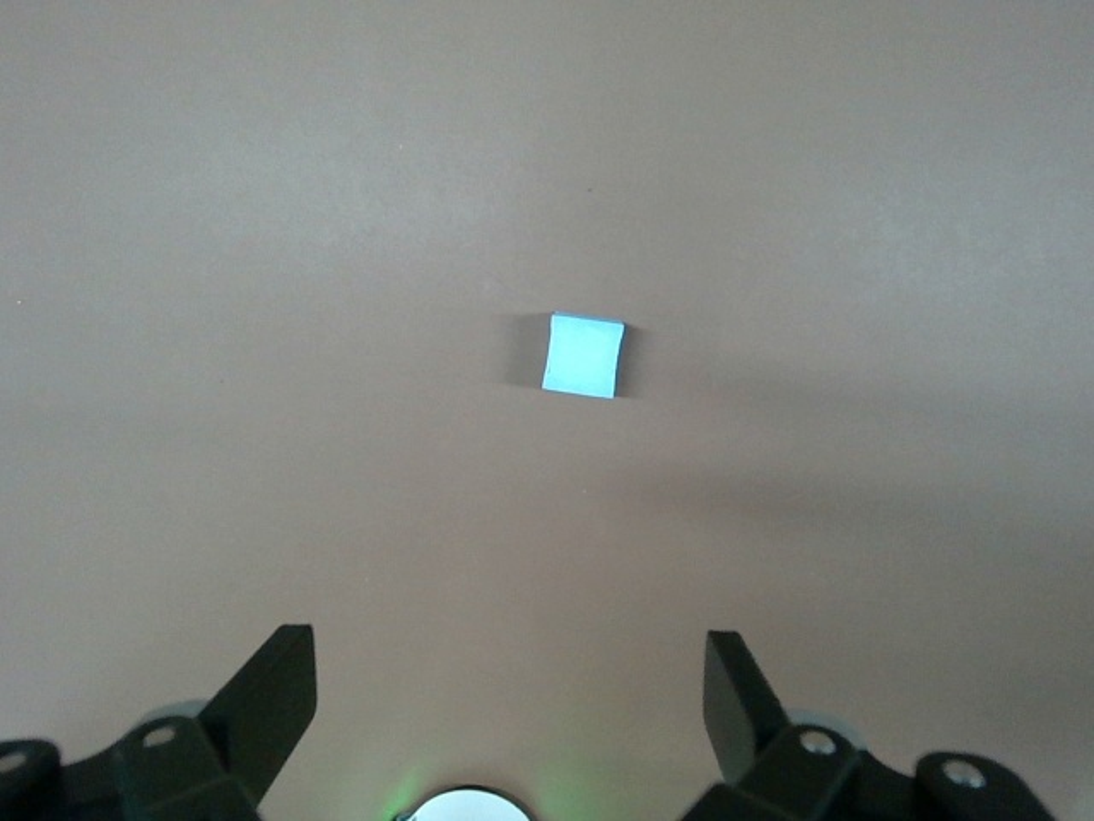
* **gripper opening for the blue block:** 0.060 meters
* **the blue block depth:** 0.582 meters
